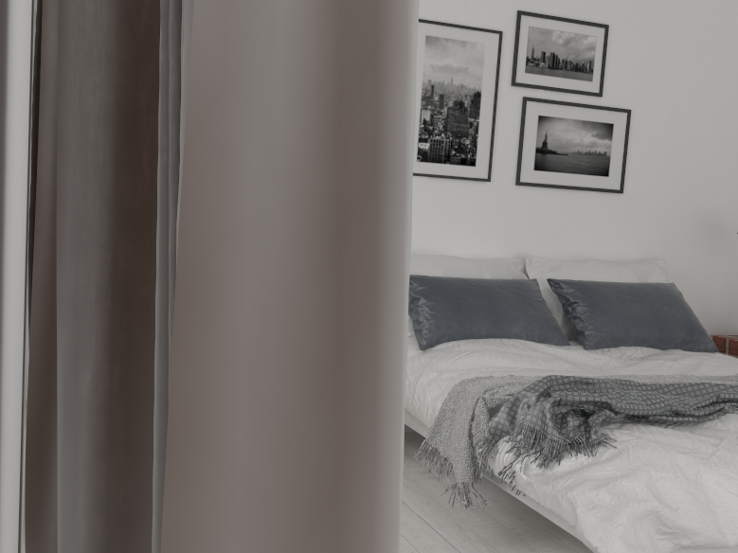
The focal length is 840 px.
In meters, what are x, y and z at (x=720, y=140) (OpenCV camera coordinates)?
(2.15, -0.83, 5.22)

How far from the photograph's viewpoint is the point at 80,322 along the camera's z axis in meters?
0.69

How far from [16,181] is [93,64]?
0.35m

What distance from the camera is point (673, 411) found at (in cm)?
294

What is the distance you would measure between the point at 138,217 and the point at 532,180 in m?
4.27

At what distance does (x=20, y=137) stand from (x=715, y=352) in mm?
4149

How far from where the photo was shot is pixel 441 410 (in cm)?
326

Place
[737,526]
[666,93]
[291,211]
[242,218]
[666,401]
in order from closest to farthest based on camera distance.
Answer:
[242,218]
[291,211]
[737,526]
[666,401]
[666,93]

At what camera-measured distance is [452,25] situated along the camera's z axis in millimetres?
4481

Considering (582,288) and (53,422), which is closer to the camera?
(53,422)

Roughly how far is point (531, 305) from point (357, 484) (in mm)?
3931

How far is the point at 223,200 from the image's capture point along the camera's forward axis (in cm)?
26

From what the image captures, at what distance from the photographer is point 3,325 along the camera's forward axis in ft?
2.32

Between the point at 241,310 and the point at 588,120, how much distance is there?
4852mm

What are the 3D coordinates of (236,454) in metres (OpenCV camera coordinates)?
(-0.04, 0.06, 0.27)

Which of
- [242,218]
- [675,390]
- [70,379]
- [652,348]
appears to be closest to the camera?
[242,218]

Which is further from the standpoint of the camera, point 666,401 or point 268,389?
point 666,401

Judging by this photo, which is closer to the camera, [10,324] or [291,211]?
[291,211]

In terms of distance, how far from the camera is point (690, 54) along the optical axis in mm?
5072

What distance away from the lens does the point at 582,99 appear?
4.84 m

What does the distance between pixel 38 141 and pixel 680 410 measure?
2279 millimetres

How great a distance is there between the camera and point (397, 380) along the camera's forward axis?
12.4 inches

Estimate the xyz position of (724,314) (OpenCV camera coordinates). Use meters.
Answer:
(2.25, 0.24, 5.38)
